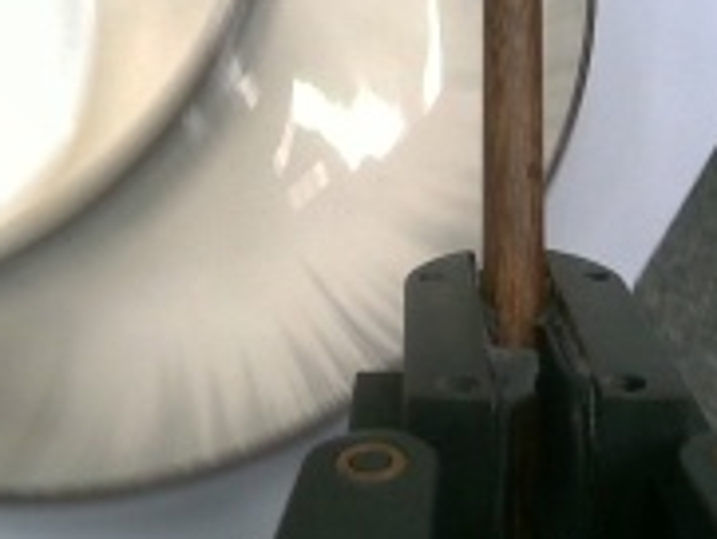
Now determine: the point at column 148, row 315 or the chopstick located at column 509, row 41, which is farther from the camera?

the point at column 148, row 315

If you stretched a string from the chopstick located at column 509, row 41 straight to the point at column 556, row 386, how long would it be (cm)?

4.2 cm

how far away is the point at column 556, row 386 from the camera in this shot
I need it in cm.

8.4 cm

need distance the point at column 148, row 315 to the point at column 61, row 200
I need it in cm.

2.6 cm

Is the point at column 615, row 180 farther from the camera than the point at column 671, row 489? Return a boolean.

true

